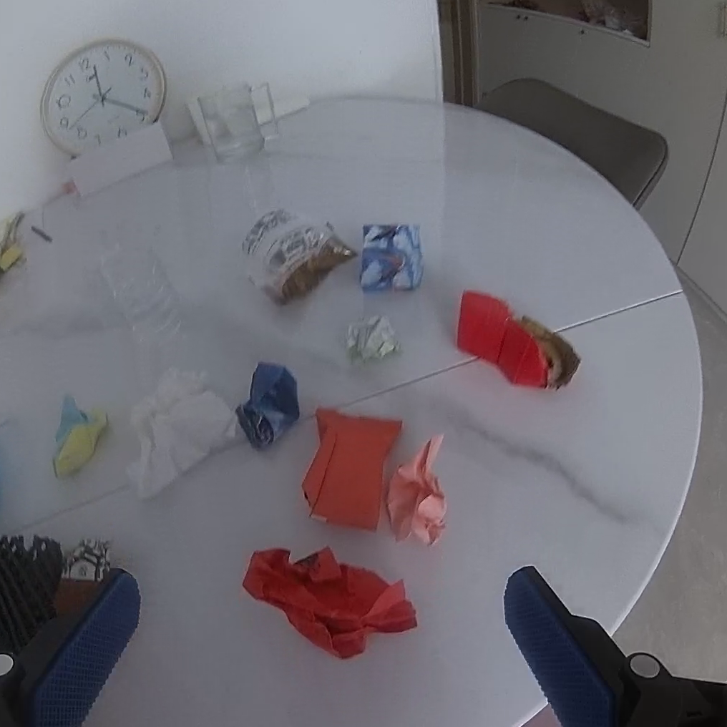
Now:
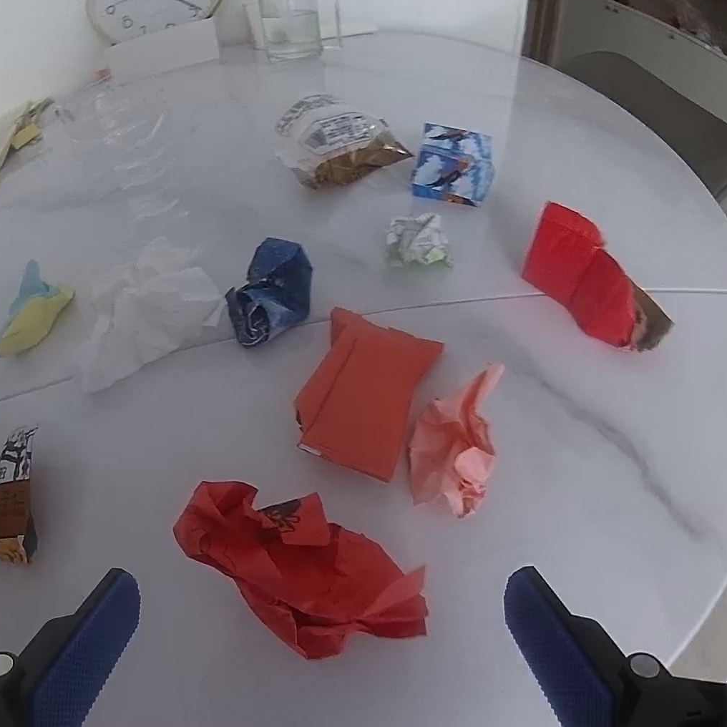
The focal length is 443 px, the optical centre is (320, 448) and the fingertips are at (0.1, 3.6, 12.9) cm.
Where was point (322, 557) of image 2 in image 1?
[338, 585]
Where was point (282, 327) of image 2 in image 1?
[282, 429]
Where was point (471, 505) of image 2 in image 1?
[436, 535]
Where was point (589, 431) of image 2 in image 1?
[522, 462]
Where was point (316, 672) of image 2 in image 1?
[347, 667]
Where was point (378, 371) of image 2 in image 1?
[357, 453]
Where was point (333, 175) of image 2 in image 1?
[296, 287]
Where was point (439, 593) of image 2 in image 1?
[422, 597]
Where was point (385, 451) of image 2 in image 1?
[370, 509]
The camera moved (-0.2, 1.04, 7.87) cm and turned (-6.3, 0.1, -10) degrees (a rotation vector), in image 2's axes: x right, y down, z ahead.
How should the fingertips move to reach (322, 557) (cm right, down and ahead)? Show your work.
Same point in image 1: (338, 585)
Lens distortion: too large to triangulate
Depth: about 12.6 cm
Right of the camera = (x - centre x) * depth / focal length = (322 - 320) * 12.6 / 443 = 0.1 cm
Down from the camera = (y - centre y) * depth / focal length = (557 - 448) * 12.6 / 443 = 3.1 cm
Offset = (right, down, depth) - fingertips = (0.1, 3.1, 12.6) - (0.1, 3.6, 12.9) = (0.0, -0.5, -0.3) cm
Would the fingertips close on that exact spot? yes
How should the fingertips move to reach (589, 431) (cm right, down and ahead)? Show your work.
Same point in image 1: (522, 462)
Lens distortion: too large to triangulate
Depth: about 18.5 cm
Right of the camera: about 12.9 cm
Down from the camera: about -0.8 cm
Offset = (right, down, depth) - fingertips = (12.9, -0.8, 18.5) - (0.1, 3.6, 12.9) = (12.8, -4.4, 5.6) cm
Would the fingertips close on that exact spot? no
